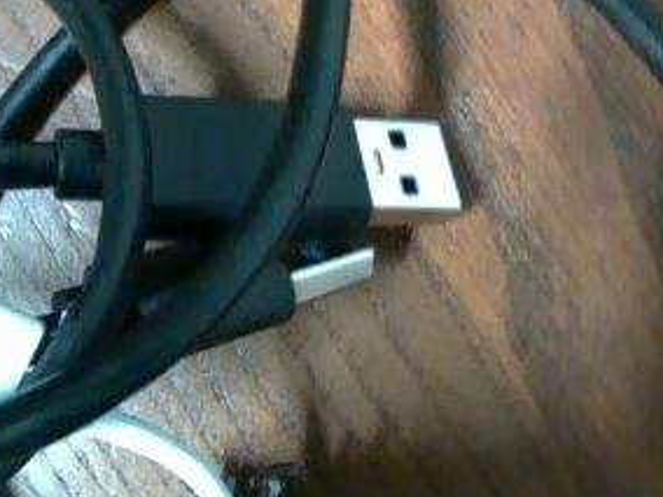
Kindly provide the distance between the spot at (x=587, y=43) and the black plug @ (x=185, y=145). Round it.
5 cm
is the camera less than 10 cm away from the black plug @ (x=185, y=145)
Yep
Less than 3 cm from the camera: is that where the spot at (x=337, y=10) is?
Nope
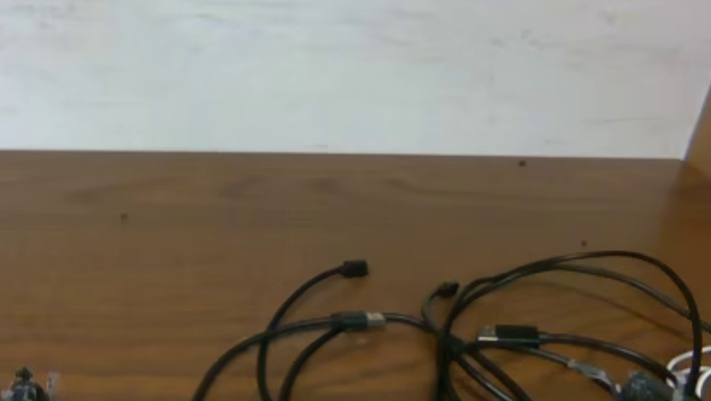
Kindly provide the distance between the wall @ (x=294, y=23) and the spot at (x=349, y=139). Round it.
14 cm
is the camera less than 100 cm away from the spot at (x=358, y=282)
Yep
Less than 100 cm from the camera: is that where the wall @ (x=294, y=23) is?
Yep
